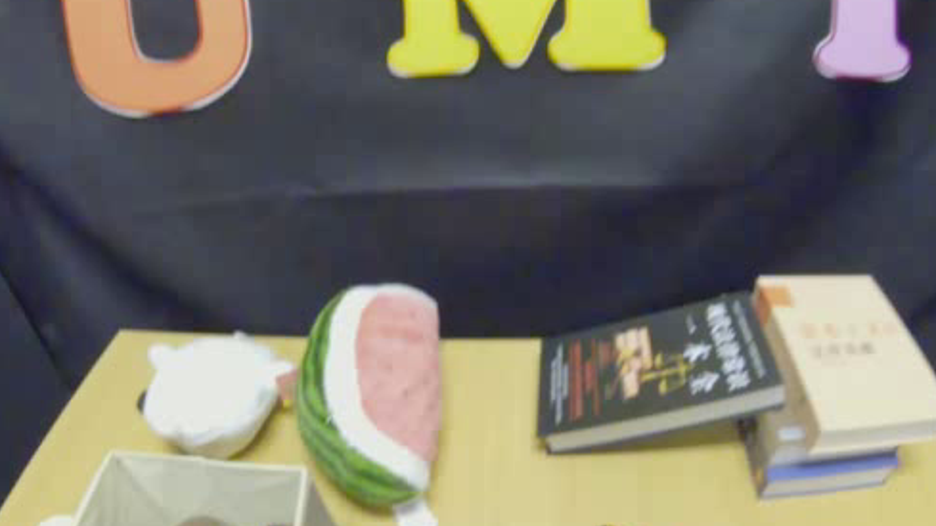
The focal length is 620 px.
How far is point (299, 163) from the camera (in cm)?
84.3
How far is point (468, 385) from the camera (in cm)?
78.0
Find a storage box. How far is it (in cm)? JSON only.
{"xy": [154, 488], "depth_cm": 48.9}
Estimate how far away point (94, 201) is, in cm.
87.2
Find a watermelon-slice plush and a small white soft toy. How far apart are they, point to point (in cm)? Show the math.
Watermelon-slice plush: pixel (366, 389), depth ≈ 59.5 cm
Small white soft toy: pixel (213, 379), depth ≈ 65.1 cm
Difference across the image ≈ 18.6 cm
Depth difference = 65.1 − 59.5 = 5.6 cm
Straight-line distance = √(difference across the image² + depth difference²) = √(18.6² + 5.6²) = 19.4 cm
